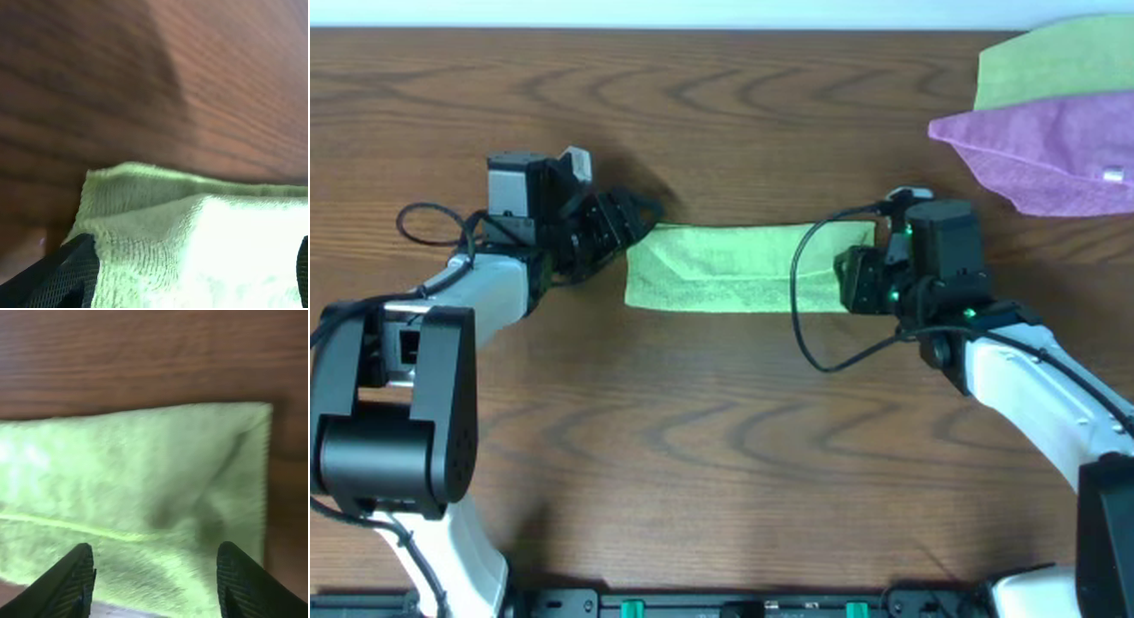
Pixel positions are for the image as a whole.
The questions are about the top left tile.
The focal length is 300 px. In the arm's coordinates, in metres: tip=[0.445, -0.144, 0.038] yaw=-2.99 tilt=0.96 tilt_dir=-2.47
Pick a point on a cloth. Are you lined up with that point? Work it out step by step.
Cloth: pixel (211, 240)
Spot straight below the gripper: (133, 229)
Error right in the picture ≈ 0.049 m
Error up in the picture ≈ -0.018 m
Picture right, in the arm's axes = (cos(yaw), sin(yaw)) = (cos(-2.99), sin(-2.99)) = (-0.989, -0.151)
Picture up, in the arm's axes = (-sin(yaw), cos(yaw)) = (0.151, -0.989)
Move = error right × picture right + error up × picture up = 0.049 × (-0.989, -0.151) + (-0.018) × (0.151, -0.989) = (-0.051, 0.010) m
Target = tip + move = (0.445, -0.144) + (-0.051, 0.010) = (0.394, -0.134) m
Length of the move = √((-0.051)² + 0.010²) = 0.052 m
Lined up (within 0.02 m)? 0.052 ≥ 0.02, so no
